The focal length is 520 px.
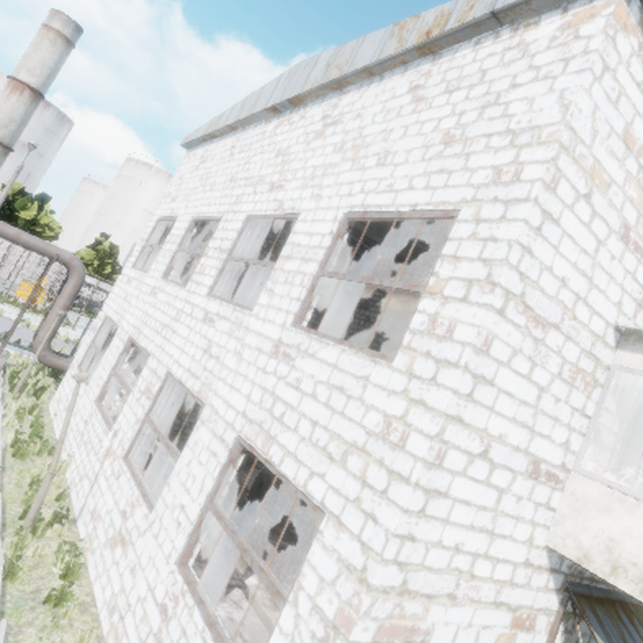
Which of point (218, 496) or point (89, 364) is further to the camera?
point (89, 364)

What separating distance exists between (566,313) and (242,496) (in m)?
14.6

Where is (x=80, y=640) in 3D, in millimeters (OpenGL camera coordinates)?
(-3568, -4865, -8806)

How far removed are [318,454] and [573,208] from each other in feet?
14.1

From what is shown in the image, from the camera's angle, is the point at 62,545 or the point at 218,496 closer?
the point at 218,496

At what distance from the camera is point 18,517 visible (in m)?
12.0

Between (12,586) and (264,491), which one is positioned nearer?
(12,586)

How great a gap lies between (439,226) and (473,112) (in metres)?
11.5

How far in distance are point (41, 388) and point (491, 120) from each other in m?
20.2

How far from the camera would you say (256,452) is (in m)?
7.98

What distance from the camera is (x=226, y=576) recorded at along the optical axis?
1204cm

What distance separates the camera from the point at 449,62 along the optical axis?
26.7 feet

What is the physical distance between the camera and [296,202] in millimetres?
10678

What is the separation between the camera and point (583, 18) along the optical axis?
5.94 meters

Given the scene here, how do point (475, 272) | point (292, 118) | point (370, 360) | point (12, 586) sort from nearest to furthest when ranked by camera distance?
point (475, 272) → point (370, 360) → point (12, 586) → point (292, 118)

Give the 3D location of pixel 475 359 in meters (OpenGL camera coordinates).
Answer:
(1.64, -0.39, -5.34)

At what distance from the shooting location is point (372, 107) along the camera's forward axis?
9739 millimetres

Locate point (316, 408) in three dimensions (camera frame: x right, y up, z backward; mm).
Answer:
(-12, -1148, -7116)

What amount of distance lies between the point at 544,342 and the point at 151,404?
925cm

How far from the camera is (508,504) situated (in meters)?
5.96

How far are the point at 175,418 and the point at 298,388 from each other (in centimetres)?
1655

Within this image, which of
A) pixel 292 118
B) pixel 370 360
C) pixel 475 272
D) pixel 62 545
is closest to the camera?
pixel 475 272

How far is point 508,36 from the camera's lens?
7094mm
